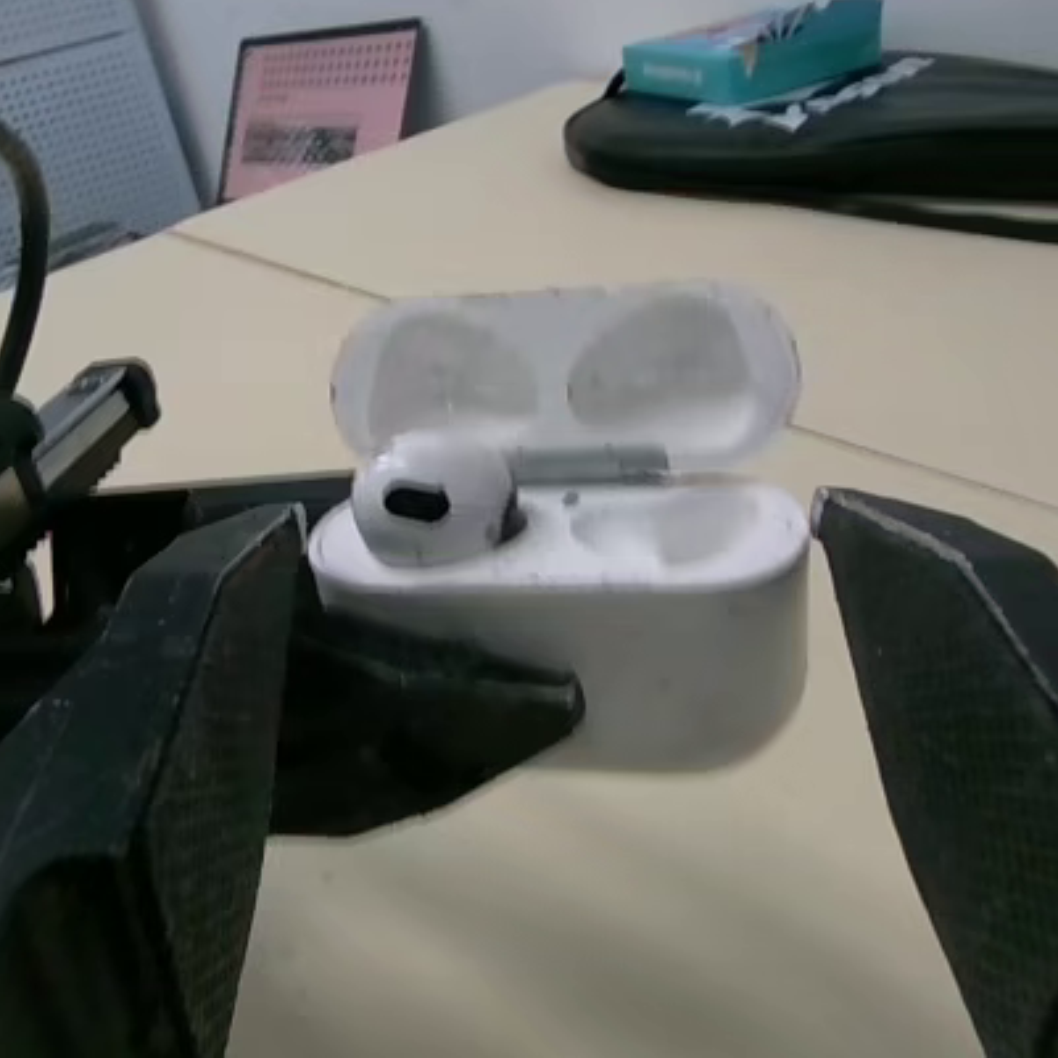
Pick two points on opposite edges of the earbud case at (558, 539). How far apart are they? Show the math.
Physical size ≈ 5.3 cm
Edges: (558, 291), (558, 763)
Size in pixels = 763 − 291 = 472 px
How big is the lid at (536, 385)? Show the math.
Physical size ≈ 5.5 cm
Edges: (333, 397), (799, 370)
Size in pixels = √((799 − 333)² + (397 − 370)²) = 467 px
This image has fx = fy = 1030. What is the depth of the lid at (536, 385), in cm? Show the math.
Depth = focal length × physical size ÷ size in pixels = 1030 × 5.5 ÷ 467 = 12.1 cm
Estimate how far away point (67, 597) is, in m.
0.148
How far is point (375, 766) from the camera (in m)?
0.110
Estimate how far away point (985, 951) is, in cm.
7.2
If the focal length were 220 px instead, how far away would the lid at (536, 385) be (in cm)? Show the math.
Depth = focal length × physical size ÷ size in pixels = 220 × 5.5 ÷ 467 = 2.6 cm
